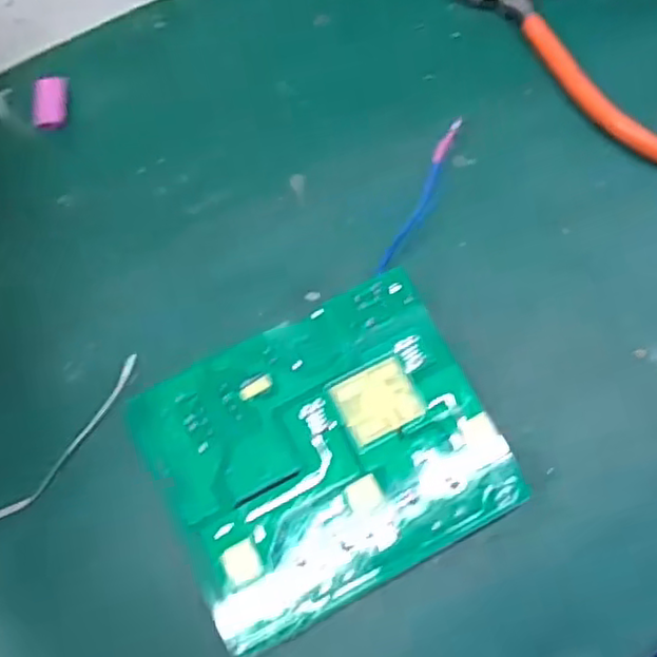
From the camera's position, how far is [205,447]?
0.966ft

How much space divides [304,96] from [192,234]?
0.091 meters

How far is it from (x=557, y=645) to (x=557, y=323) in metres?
0.142

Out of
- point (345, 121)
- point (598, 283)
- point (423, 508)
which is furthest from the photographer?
point (345, 121)

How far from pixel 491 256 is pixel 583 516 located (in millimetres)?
128

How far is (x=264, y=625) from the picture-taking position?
0.269 metres

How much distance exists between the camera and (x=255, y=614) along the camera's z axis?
27.1 cm

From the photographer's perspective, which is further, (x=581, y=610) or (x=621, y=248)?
(x=621, y=248)

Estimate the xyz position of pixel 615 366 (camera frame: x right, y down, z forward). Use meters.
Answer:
(0.132, 0.017, 0.308)

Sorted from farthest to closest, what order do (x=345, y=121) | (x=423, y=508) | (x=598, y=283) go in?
(x=345, y=121)
(x=598, y=283)
(x=423, y=508)

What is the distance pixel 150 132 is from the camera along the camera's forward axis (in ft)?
1.178

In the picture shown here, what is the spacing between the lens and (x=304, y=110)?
361 millimetres

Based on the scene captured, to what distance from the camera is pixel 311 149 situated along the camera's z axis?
1.162 feet

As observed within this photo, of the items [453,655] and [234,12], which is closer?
[453,655]

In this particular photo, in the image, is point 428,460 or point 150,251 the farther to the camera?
point 150,251

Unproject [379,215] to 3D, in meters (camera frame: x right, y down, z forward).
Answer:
(0.025, -0.054, 0.344)

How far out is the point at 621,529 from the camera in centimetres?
28.6

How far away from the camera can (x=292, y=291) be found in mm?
337

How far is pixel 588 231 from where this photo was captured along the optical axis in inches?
13.01

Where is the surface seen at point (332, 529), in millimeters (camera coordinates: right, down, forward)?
(2, 81, 279)

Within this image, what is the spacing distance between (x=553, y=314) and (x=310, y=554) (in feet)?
0.506

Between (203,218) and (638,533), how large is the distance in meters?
0.245
